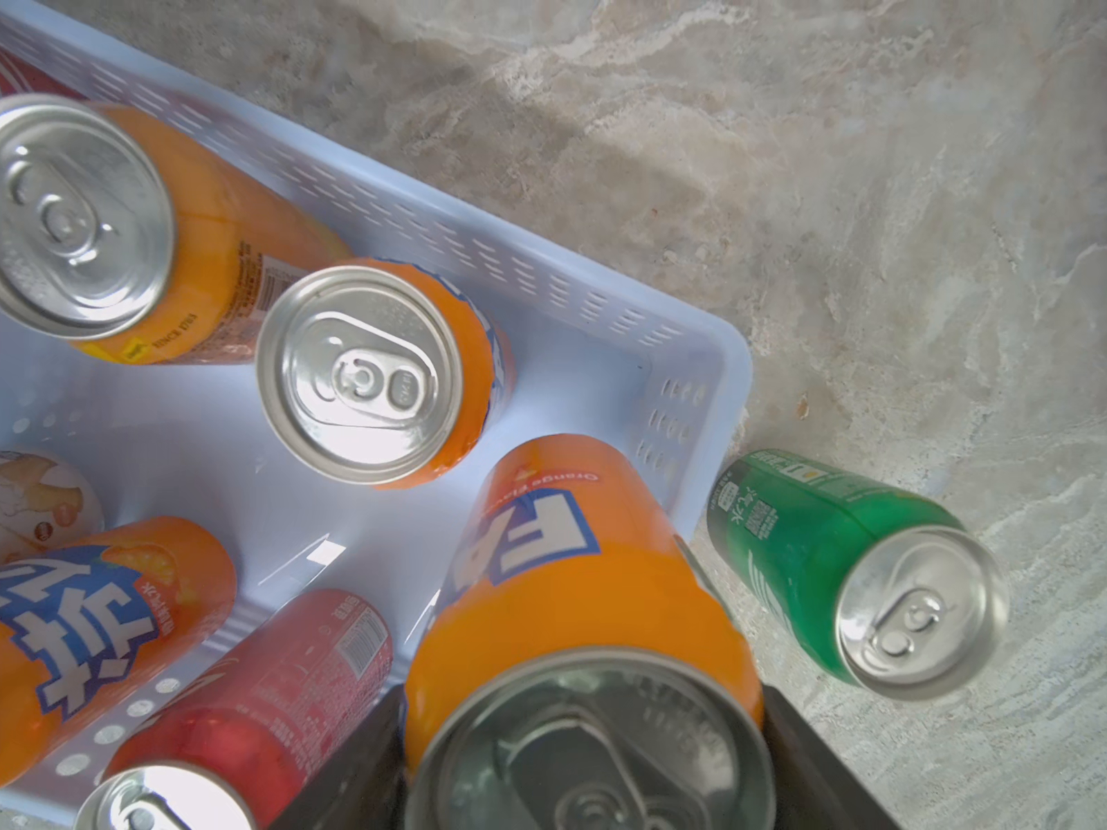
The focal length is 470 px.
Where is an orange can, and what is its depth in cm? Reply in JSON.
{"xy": [567, 575], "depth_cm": 7.6}
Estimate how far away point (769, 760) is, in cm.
7.8
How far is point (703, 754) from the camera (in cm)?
7.0
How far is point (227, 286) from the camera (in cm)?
13.5
